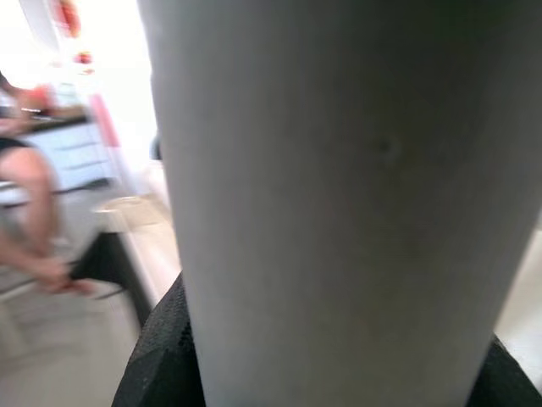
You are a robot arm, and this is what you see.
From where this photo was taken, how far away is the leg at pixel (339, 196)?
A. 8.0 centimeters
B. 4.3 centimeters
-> B. 4.3 centimeters
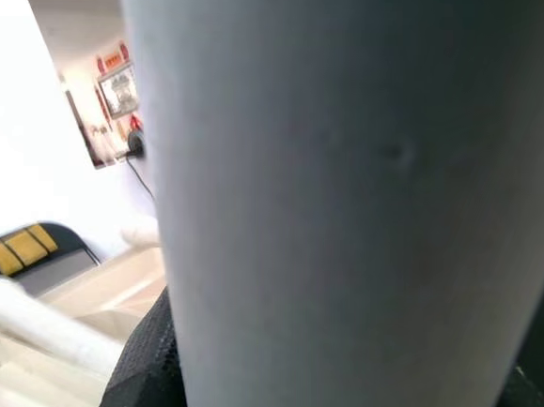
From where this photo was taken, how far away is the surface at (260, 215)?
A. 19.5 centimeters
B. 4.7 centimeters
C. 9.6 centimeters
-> B. 4.7 centimeters
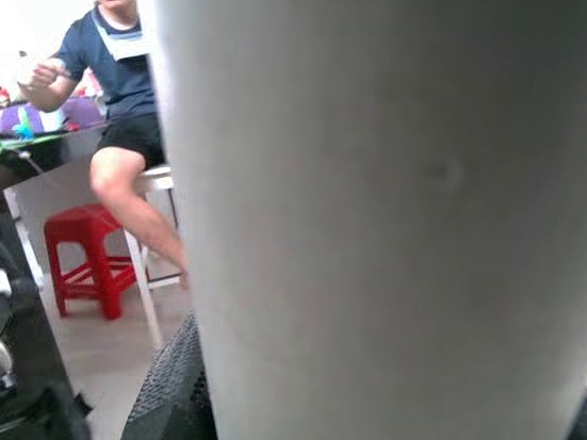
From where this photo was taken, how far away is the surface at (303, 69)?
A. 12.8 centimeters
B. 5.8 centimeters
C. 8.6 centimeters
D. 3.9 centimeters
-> D. 3.9 centimeters
